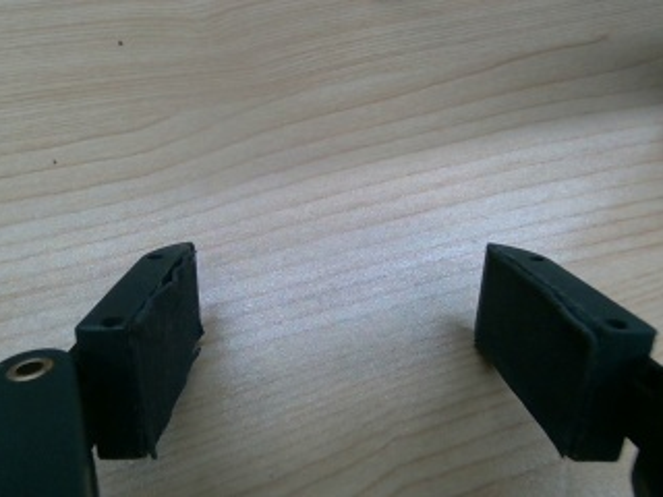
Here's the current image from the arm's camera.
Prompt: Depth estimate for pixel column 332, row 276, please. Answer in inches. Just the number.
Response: 4.5

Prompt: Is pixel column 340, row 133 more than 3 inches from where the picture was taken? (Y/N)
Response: Y

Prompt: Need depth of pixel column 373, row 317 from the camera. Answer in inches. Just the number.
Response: 4.3

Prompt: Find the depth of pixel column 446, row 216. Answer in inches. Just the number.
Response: 5.0

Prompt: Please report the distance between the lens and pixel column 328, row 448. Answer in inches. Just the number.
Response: 3.7

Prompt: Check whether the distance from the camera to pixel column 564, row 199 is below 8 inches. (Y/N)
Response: Y

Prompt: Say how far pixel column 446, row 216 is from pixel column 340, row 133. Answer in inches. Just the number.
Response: 1.6

